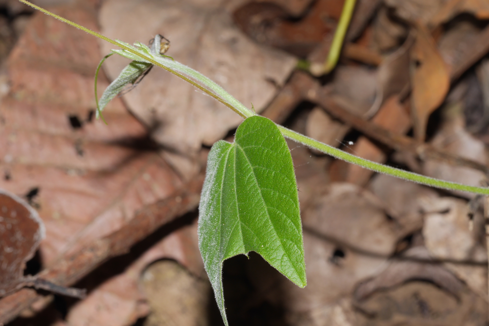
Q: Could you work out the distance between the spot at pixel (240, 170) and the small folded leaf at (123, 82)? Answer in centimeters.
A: ~4 centimeters
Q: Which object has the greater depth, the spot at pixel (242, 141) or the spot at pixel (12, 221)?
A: the spot at pixel (12, 221)
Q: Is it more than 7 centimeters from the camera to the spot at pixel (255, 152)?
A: yes
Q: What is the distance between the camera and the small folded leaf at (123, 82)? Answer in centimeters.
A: ~15 centimeters
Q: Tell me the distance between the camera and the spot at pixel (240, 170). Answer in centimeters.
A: ~13 centimeters
